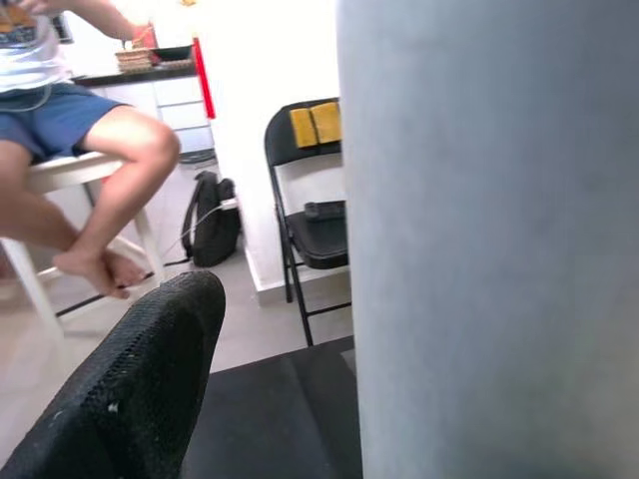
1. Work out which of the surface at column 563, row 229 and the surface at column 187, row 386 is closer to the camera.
The surface at column 563, row 229
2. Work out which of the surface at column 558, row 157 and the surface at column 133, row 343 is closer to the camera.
The surface at column 558, row 157
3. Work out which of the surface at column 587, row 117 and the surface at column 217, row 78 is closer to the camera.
The surface at column 587, row 117
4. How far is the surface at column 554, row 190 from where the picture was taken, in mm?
42 mm
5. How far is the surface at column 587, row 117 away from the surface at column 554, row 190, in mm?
7 mm
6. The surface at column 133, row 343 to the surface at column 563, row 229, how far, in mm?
61 mm
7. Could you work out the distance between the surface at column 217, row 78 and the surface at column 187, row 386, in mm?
946 mm
